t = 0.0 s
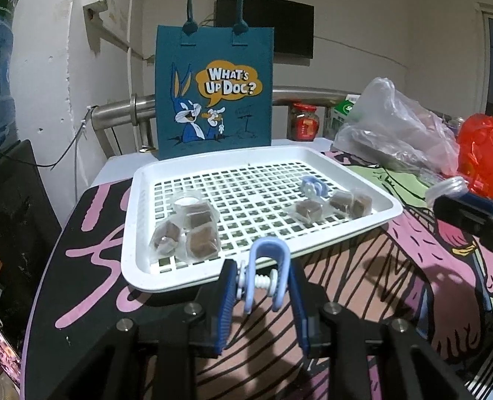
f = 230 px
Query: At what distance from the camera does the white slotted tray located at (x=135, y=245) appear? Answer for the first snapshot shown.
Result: 18.4 cm
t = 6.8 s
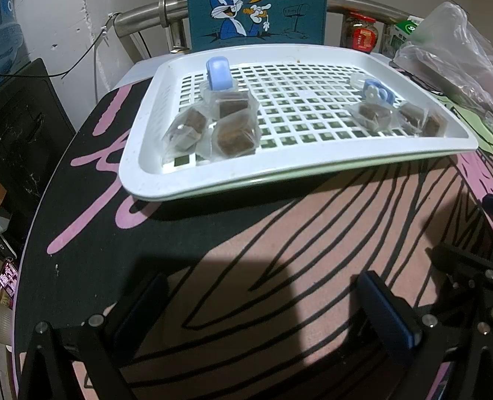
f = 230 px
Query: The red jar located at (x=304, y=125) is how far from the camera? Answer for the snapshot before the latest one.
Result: 57.6 cm
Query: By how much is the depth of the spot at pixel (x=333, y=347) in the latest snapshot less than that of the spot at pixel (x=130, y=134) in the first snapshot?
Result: 78.3 cm
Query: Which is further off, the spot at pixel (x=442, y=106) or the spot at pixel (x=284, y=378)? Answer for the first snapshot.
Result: The spot at pixel (x=442, y=106)
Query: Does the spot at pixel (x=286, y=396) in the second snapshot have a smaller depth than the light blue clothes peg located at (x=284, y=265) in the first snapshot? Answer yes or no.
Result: Yes
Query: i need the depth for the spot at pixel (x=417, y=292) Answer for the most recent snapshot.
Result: 9.7 cm
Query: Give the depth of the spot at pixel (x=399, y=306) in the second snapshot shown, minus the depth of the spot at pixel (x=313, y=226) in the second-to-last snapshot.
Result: -17.9 cm
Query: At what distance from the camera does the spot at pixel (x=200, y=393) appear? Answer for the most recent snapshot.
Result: 7.7 cm
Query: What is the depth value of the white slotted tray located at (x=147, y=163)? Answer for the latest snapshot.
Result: 13.5 cm
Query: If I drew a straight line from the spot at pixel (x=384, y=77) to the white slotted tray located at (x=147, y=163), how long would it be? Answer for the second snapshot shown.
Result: 32.3 cm
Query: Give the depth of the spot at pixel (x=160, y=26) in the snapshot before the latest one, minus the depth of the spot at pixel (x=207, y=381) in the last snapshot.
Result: 24.6 cm
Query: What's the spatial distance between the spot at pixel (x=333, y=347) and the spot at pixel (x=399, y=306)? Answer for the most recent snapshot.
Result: 4.0 cm
